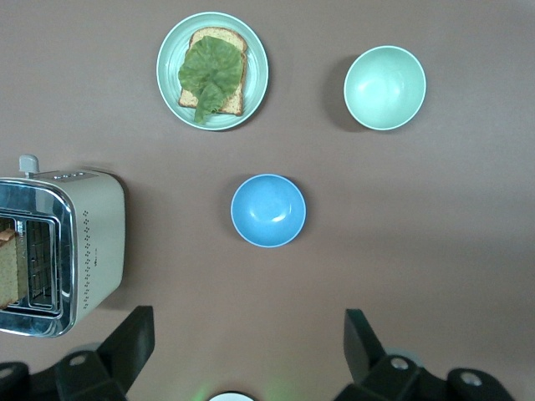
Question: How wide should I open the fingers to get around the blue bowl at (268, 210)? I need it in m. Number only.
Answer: 0.140

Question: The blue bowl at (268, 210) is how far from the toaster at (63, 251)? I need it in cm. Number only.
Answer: 34.6

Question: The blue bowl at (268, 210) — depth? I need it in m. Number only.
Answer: 0.629

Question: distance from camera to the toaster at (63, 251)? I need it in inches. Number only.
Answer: 19.0

